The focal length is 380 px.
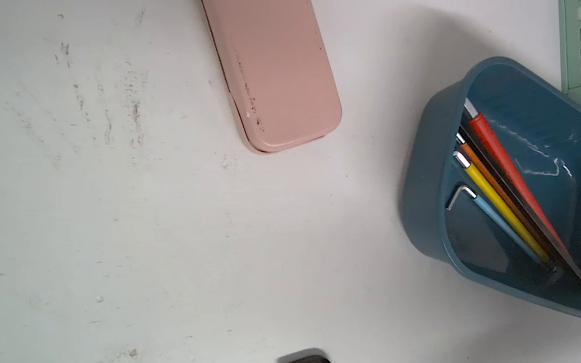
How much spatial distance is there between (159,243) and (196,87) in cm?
9.9

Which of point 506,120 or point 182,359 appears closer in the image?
point 182,359

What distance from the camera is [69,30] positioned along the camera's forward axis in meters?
0.244

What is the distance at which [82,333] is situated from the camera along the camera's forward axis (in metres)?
0.242

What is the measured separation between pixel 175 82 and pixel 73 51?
57 mm

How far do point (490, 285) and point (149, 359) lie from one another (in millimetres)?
238

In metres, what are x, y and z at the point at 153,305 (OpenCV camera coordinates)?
(-0.085, 0.074, 0.254)

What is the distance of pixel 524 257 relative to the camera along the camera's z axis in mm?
355

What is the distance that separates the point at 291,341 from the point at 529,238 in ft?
0.822

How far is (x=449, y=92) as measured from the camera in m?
0.277

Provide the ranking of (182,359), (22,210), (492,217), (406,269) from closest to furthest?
(22,210) < (182,359) < (406,269) < (492,217)

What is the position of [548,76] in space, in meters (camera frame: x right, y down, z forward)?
(0.286, -0.109, 0.385)

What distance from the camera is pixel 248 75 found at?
0.814ft

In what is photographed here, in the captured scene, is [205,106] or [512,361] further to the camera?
[512,361]

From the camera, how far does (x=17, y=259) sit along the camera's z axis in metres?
0.233

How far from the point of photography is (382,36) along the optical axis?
12.41 inches

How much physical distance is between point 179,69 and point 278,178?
96 millimetres

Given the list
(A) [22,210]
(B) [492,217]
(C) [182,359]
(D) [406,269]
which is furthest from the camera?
(B) [492,217]

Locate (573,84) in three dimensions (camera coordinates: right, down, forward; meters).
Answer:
(0.318, -0.102, 0.385)

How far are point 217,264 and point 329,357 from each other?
11.2 centimetres

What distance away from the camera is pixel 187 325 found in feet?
0.853

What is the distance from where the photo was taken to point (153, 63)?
10.14 inches

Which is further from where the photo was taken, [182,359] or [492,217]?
[492,217]
